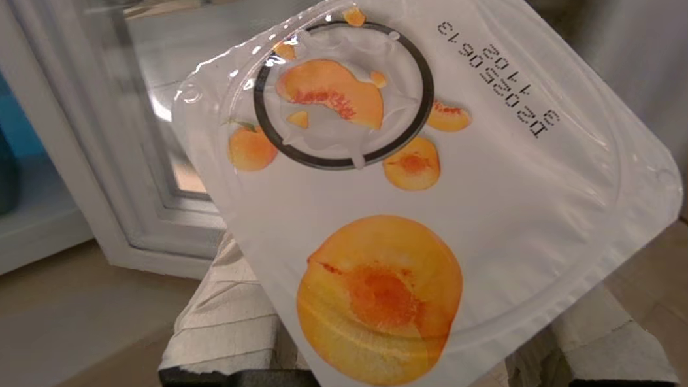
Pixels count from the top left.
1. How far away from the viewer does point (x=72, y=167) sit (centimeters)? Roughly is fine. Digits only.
28
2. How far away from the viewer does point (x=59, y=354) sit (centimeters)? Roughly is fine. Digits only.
32
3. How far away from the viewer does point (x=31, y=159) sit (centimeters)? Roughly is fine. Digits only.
38
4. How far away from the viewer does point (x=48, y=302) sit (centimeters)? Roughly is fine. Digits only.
35
